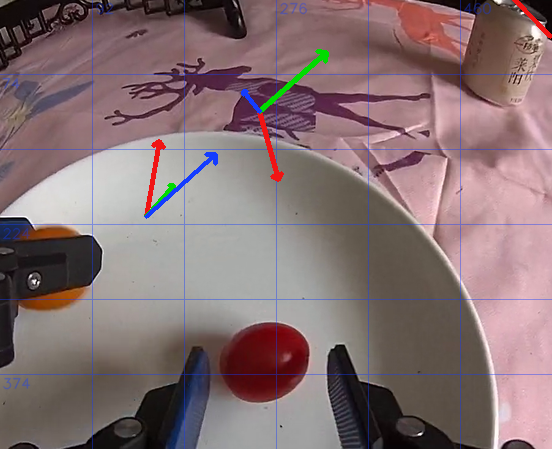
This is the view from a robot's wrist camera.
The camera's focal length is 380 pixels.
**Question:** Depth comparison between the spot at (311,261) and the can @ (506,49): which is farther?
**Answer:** The can @ (506,49)

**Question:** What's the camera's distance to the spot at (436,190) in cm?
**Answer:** 20.1 cm

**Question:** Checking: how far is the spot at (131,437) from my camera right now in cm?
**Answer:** 6.8 cm

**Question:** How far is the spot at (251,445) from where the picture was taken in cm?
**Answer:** 12.6 cm

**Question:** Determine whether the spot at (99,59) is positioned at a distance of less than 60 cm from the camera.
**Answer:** Yes

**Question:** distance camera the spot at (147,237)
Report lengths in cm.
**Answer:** 18.4 cm

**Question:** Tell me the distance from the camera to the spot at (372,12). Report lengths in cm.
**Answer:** 39.5 cm

